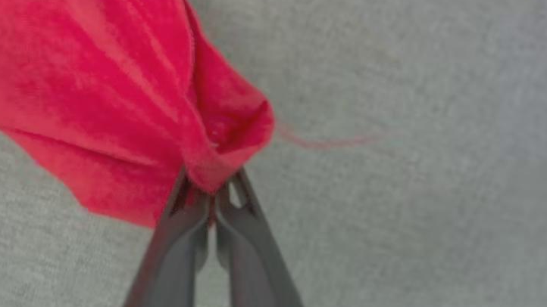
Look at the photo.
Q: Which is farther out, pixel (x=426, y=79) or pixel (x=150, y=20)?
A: pixel (x=426, y=79)
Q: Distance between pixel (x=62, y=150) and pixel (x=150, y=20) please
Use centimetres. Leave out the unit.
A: 5.7
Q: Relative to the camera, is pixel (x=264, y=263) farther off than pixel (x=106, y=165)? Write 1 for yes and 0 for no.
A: 0
